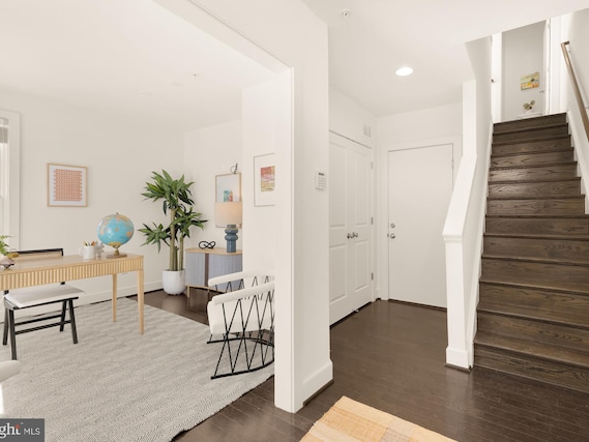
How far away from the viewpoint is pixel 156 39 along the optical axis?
100 inches

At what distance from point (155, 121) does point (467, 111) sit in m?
4.16

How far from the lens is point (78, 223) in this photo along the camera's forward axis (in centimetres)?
431

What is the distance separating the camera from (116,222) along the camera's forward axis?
3.15 meters

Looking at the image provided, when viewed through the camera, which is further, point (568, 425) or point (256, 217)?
point (256, 217)

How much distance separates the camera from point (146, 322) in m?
3.58

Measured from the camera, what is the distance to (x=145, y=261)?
16.5 ft

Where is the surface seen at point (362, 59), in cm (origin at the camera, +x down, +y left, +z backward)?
(-142, -60, -281)

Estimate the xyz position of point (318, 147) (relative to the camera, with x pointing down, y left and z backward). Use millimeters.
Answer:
(-499, -164, -2180)

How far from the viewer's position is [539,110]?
5.09 meters

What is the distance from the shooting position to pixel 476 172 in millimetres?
3063

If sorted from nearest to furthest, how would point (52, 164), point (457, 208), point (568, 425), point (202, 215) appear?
1. point (568, 425)
2. point (457, 208)
3. point (52, 164)
4. point (202, 215)

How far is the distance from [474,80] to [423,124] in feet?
3.16

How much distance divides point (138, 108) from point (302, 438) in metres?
4.19

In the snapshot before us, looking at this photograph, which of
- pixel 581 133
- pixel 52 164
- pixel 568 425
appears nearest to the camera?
pixel 568 425

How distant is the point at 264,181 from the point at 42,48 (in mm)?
2118

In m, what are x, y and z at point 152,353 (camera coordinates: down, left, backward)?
(1.14, 1.21, -2.80)

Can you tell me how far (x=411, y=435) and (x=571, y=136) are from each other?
12.1 feet

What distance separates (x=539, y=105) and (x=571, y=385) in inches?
185

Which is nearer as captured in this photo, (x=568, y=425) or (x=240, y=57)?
(x=568, y=425)

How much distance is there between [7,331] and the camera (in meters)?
3.06

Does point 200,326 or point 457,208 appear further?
point 200,326

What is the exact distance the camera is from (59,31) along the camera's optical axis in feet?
8.06
